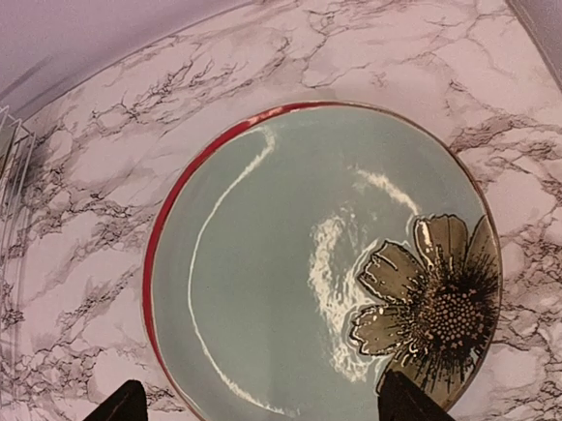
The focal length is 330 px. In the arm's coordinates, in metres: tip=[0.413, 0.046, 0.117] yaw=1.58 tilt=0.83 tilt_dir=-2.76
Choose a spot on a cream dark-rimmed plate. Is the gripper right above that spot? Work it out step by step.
Cream dark-rimmed plate: pixel (324, 252)
Going straight down, the gripper lands at: (316, 368)
Offset right in the picture ≈ 0.007 m
Offset up in the picture ≈ 0.064 m
Picture right, in the arm's axes = (cos(yaw), sin(yaw)) = (cos(1.58), sin(1.58)) = (-0.009, 1.000)
Picture up, in the arm's axes = (-sin(yaw), cos(yaw)) = (-1.000, -0.009)
Move = offset right × picture right + offset up × picture up = 0.007 × (-0.009, 1.000) + 0.064 × (-1.000, -0.009) = (-0.064, 0.006) m
New position = tip + move = (0.413, 0.046) + (-0.064, 0.006) = (0.349, 0.052) m
Length of the move = √((-0.064)² + 0.006²) = 0.064 m
Lined up (within 0.02 m)? 0.064 ≥ 0.02, so no
